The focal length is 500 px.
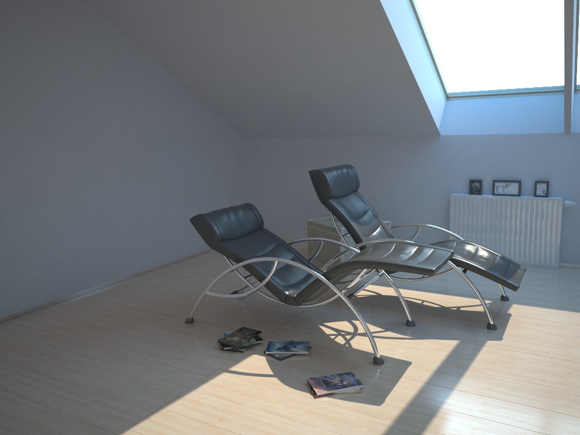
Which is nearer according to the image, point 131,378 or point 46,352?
point 131,378

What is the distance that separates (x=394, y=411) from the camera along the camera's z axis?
289 centimetres

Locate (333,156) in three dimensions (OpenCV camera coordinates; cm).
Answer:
(60, -84, 690)

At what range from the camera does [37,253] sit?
15.6 feet

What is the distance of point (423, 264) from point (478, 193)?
295 centimetres

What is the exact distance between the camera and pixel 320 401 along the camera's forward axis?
3.02 meters

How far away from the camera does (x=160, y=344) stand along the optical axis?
392cm

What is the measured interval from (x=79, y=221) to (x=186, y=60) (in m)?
2.14

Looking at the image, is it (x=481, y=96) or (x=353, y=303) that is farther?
(x=481, y=96)

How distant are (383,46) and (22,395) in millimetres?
4038

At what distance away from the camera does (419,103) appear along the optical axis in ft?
18.1

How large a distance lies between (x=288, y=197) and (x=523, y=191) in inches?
124

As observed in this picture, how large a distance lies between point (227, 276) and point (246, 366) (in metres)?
2.28

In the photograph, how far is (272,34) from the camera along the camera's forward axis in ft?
16.0

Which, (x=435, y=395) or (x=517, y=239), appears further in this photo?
(x=517, y=239)

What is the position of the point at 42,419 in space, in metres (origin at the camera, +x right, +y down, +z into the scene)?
(-1.44, 1.17, 2.91)

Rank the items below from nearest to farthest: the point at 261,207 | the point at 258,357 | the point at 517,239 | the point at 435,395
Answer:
the point at 435,395, the point at 258,357, the point at 517,239, the point at 261,207

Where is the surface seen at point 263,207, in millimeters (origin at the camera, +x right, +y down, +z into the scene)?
(-399, -159, 7613)

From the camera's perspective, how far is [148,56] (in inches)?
228

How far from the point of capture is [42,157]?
473cm

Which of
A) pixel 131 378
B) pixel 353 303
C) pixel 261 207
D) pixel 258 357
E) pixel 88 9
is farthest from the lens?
pixel 261 207

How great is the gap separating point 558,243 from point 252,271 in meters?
3.65

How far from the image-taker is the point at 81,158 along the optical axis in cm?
510
